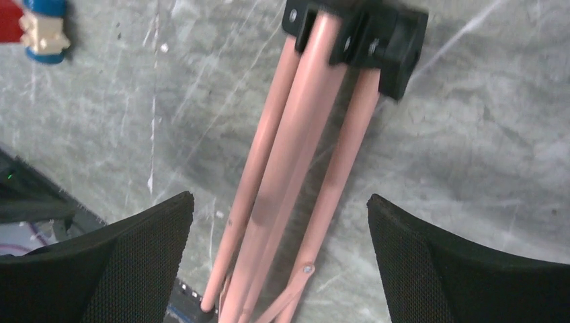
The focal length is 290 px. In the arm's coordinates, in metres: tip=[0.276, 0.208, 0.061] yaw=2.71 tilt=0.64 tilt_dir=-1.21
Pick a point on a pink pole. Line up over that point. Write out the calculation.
Pink pole: at (365, 95)
Spot straight below the gripper: (319, 158)
Gap right in the image ≈ 0.030 m
Gap up in the image ≈ 0.049 m
Image right, in the arm's axes = (cos(yaw), sin(yaw)) = (cos(2.71), sin(2.71)) = (-0.908, 0.418)
Image up, in the arm's axes = (-sin(yaw), cos(yaw)) = (-0.418, -0.908)
Move = gap right × image right + gap up × image up = 0.030 × (-0.908, 0.418) + 0.049 × (-0.418, -0.908) = (-0.048, -0.032) m
Goal = tip + move = (0.276, 0.208) + (-0.048, -0.032) = (0.228, 0.176) m
Length of the move = √((-0.048)² + (-0.032)²) = 0.058 m
Lined up to begin with (within 0.02 m)? 0.058 ≥ 0.02, so no
